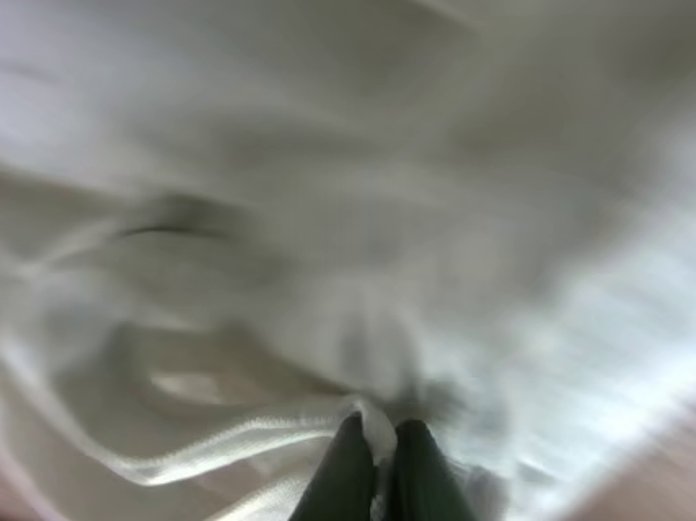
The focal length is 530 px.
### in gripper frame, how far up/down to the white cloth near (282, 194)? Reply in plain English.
For the arm to point straight at the white cloth near (282, 194), its up/down shift in the gripper's frame is 3.5 cm up.

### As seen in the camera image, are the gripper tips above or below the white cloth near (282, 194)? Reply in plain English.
The gripper tips appear below the white cloth near (282, 194) in the camera image.

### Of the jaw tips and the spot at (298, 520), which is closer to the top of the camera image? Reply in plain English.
The jaw tips are nearer the top of the camera image than the spot at (298, 520).

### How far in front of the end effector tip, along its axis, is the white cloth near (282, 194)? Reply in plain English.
Ignoring sideways offset, the white cloth near (282, 194) is ahead of the fingertips along the gripper's axis by 3.7 cm.

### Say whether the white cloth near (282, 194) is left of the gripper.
yes

